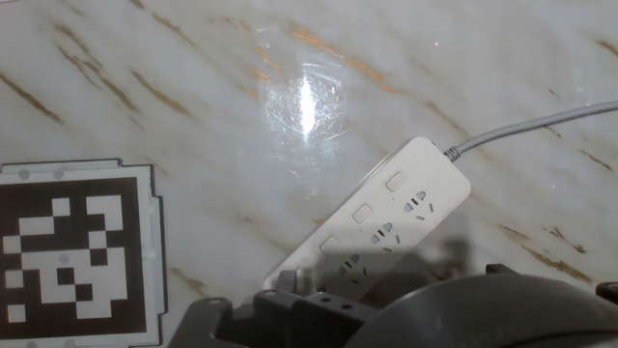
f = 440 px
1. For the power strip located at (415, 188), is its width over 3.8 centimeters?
yes
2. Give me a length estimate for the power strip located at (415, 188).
17.9 centimeters
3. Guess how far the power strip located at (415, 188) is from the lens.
40.4 centimeters
